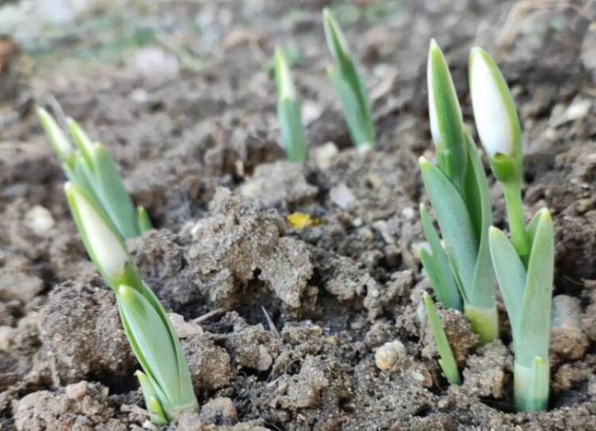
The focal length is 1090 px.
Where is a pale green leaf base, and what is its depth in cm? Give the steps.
Location: (531, 385)
Edges: (528, 410), (535, 358)
Size in pixels = sqrt((535 - 528)^2 + (410 - 358)^2) = 52 px
Actual size ≈ 1.1 cm
Distance = focal length * actual size / size in pixels = 1090 * 1.1 / 52 = 23.1 cm
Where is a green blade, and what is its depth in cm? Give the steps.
Location: (479, 226)
Edges: (465, 130), (485, 307)
Size in pixels = sqrt((485 - 465)^2 + (307 - 130)^2) = 178 px
Actual size ≈ 3.8 cm
Distance = focal length * actual size / size in pixels = 1090 * 3.8 / 178 = 23.3 cm
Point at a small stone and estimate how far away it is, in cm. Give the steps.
Location: (567, 328)
Edges: (563, 295), (571, 359)
Size in pixels = sqrt((571 - 563)^2 + (359 - 295)^2) = 64 px
Actual size ≈ 1.4 cm
Distance = focal length * actual size / size in pixels = 1090 * 1.4 / 64 = 23.8 cm
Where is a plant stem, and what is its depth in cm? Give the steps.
Location: (517, 219)
Edges: (510, 181), (524, 264)
Size in pixels = sqrt((524 - 510)^2 + (264 - 181)^2) = 84 px
Actual size ≈ 1.7 cm
Distance = focal length * actual size / size in pixels = 1090 * 1.7 / 84 = 22.1 cm
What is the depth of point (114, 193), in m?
0.293
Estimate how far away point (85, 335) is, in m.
0.248
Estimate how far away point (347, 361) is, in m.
0.249
